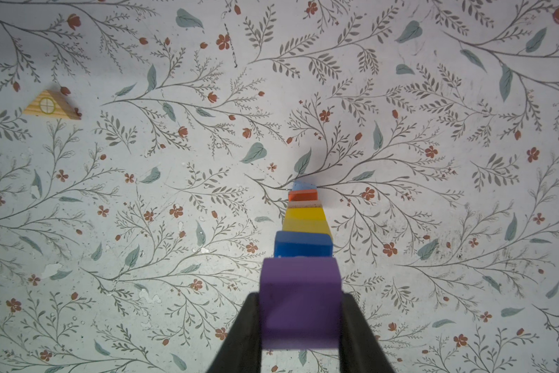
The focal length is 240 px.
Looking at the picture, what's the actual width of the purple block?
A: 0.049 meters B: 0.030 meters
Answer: B
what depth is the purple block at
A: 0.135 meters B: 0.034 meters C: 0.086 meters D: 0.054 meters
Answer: C
